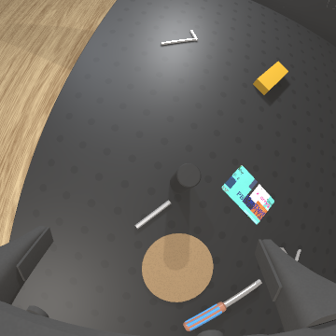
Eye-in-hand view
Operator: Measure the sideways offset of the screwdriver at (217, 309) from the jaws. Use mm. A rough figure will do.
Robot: 67 millimetres to the right
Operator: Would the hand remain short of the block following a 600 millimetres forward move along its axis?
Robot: no
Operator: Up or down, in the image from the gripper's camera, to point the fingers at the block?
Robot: up
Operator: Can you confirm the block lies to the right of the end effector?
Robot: yes
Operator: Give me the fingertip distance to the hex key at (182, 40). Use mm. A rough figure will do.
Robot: ~417 millimetres
